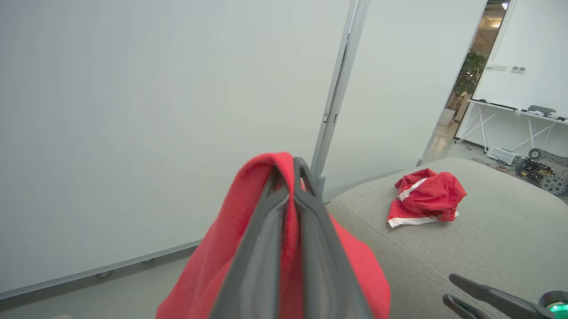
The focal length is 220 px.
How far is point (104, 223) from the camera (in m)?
0.490
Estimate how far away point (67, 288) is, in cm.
51.8
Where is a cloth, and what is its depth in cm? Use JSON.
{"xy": [428, 197], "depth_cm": 46.5}
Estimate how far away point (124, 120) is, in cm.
43.4
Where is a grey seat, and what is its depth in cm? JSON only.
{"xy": [502, 246], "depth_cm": 44.4}
